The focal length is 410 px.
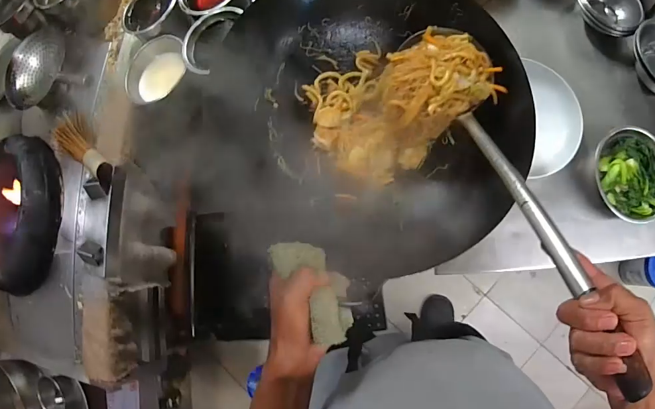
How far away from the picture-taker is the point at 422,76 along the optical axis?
0.495m

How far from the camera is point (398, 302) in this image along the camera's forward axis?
1.368 m

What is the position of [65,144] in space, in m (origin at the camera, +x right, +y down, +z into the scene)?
(-0.665, -0.132, 0.857)

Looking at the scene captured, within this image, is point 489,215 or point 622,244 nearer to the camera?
point 489,215

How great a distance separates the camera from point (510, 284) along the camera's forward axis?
51.91 inches

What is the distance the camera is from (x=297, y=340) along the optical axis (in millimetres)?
406

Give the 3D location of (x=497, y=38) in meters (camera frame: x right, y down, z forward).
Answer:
(0.239, -0.239, 0.514)

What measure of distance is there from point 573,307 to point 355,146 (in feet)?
1.197

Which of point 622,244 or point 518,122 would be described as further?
point 622,244

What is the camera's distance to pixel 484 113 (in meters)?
0.528

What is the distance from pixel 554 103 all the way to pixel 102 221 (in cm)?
96.1

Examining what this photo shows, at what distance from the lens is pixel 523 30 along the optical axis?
2.210 feet

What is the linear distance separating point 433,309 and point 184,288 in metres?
0.879

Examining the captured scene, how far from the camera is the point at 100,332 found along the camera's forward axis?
0.795 m

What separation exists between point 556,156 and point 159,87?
81.3 cm

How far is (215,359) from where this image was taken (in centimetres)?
150.2

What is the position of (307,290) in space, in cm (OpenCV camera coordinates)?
(-2.2, 8.9, 41.6)

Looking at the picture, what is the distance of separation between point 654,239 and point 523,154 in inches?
13.94

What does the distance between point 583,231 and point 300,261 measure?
488 millimetres

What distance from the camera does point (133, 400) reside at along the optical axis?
1189 millimetres
